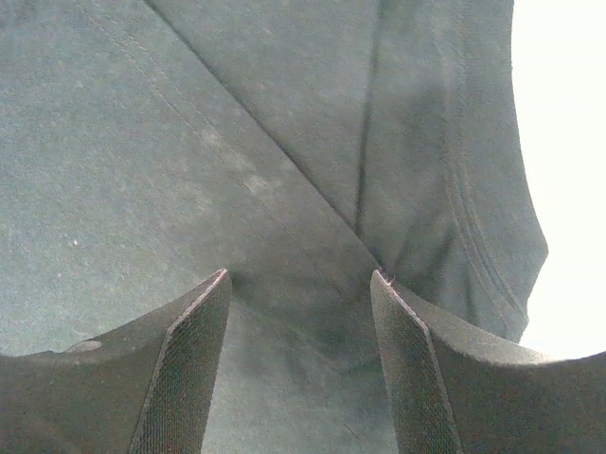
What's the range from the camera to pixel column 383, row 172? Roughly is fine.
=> 0.14 metres
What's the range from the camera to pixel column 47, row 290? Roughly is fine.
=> 0.18 metres
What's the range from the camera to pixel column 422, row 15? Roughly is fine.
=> 0.13 metres
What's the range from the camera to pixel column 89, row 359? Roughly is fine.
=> 0.06 metres
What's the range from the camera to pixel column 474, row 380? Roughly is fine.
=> 0.06 metres
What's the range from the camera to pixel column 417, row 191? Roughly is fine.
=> 0.14 metres
